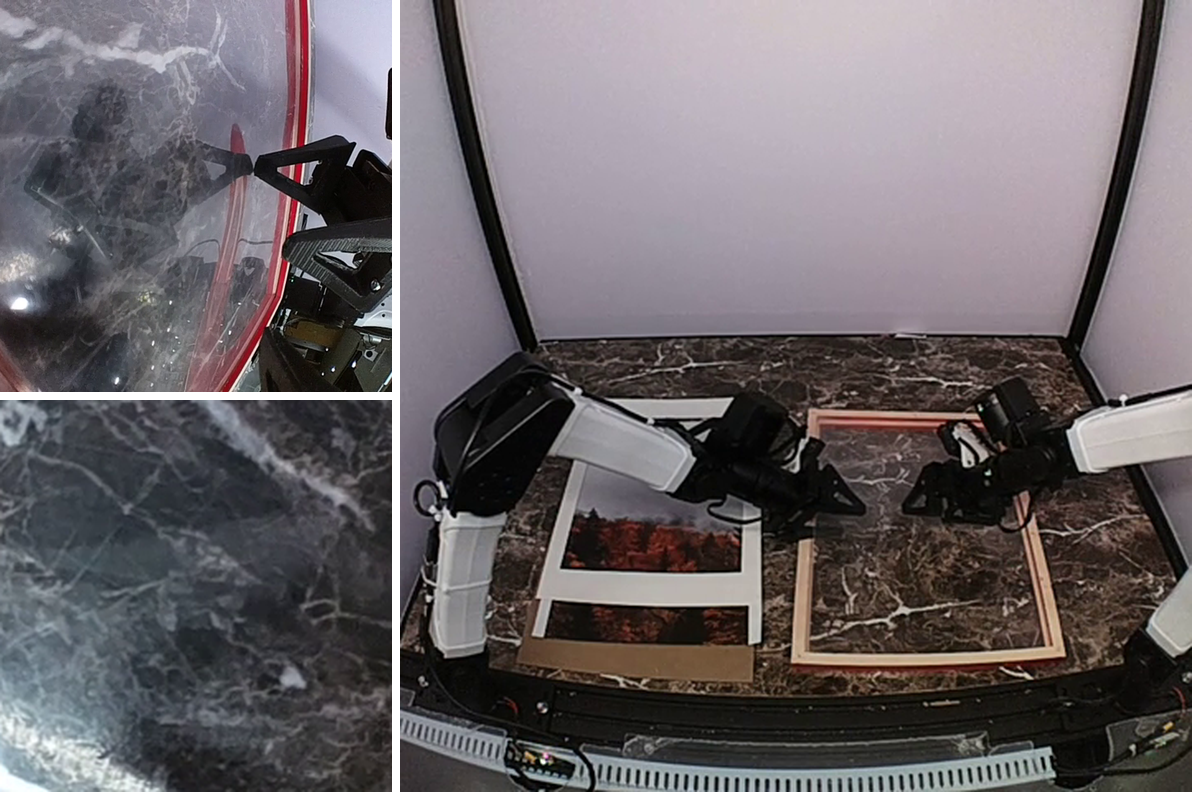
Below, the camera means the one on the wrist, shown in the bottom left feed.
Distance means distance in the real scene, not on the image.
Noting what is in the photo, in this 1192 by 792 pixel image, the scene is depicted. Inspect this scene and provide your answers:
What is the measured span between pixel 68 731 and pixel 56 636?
0.059 ft

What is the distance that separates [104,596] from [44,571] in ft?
0.042

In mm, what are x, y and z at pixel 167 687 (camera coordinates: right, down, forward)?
(-5, 15, 113)

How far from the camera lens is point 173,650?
11.2 centimetres

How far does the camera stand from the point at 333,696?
0.336 ft

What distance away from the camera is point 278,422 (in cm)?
10.0

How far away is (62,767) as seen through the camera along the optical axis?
0.124 m

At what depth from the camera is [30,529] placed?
4.71 inches

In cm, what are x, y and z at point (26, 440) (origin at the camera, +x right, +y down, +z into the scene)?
(-3.0, -2.8, 11.7)

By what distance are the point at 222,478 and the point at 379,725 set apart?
45 mm

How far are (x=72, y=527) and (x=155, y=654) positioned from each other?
0.086 ft

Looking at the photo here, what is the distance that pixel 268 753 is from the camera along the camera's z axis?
10.8cm

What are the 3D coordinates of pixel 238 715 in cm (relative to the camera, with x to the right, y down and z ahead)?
(0.7, 1.9, 10.9)

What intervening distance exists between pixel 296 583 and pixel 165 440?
31mm

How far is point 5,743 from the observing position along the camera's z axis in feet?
0.421

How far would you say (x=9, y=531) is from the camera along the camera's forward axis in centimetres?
12.1

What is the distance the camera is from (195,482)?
0.349ft

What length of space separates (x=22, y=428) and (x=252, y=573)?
50 mm
